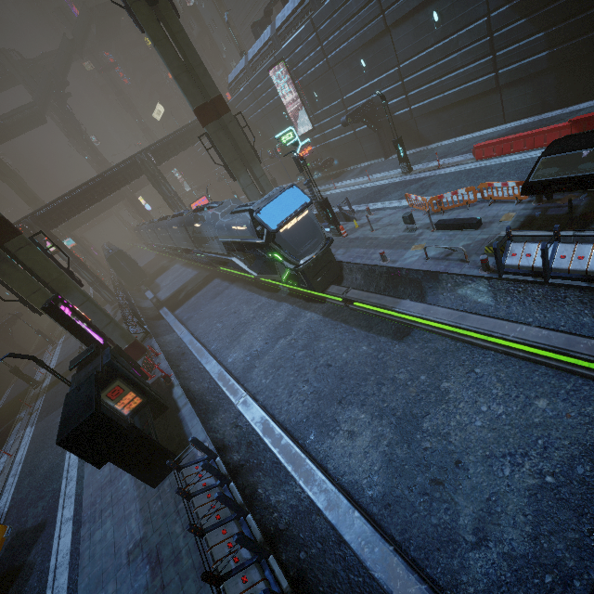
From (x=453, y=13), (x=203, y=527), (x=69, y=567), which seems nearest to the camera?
(x=203, y=527)

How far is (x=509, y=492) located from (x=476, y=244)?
27.4 ft

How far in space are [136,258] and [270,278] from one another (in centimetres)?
6353

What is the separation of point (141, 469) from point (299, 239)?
11.1 m

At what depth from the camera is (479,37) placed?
17.2 metres

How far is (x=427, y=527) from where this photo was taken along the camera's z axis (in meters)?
6.61

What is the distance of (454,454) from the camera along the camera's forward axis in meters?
7.43

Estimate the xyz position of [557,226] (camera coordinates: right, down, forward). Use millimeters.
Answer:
(7266, -1956, 8289)

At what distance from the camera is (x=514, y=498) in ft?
20.6

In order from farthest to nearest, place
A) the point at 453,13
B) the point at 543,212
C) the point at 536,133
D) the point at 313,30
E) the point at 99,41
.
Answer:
the point at 99,41 → the point at 313,30 → the point at 453,13 → the point at 536,133 → the point at 543,212

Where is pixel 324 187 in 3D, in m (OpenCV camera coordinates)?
(2.73, -10.87, 29.59)

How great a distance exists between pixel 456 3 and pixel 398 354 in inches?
817

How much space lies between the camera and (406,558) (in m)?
6.24

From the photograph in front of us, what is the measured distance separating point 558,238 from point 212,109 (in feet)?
66.1

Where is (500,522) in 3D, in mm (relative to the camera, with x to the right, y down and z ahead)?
(4180, 4637, 6094)

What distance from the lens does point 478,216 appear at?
42.0ft

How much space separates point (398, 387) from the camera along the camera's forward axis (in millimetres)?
9641

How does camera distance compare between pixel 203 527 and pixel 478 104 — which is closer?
pixel 203 527

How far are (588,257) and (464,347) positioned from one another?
396 centimetres

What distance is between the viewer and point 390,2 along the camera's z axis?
19.1 metres

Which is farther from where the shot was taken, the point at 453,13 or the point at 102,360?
the point at 453,13

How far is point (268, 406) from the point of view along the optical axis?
1184cm
